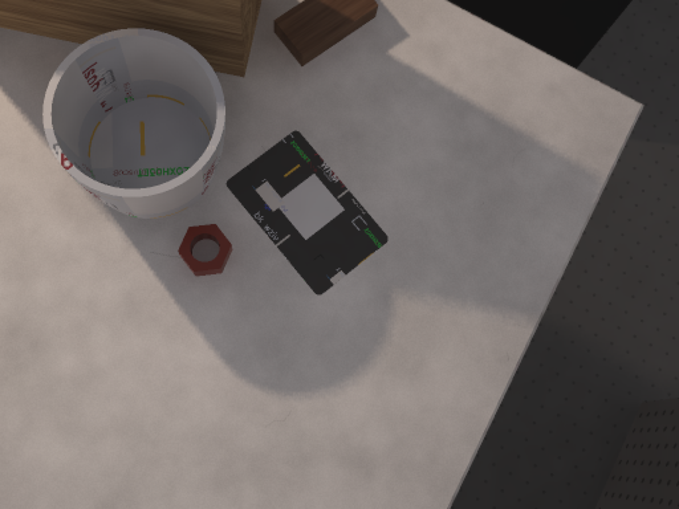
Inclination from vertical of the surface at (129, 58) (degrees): 5
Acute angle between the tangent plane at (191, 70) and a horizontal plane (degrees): 86
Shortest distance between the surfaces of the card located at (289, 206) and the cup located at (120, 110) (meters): 0.008
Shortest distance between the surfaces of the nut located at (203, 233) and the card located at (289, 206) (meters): 0.020
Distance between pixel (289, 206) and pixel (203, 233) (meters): 0.053
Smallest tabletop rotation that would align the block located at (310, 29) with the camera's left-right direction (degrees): 38
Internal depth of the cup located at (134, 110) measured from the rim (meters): 0.065
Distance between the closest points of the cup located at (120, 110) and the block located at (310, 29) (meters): 0.063
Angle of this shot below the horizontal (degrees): 77
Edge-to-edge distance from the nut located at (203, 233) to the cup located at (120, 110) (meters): 0.011
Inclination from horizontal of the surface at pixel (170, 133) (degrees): 0
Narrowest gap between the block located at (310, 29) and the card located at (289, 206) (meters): 0.041
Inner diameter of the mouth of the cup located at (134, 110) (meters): 0.082
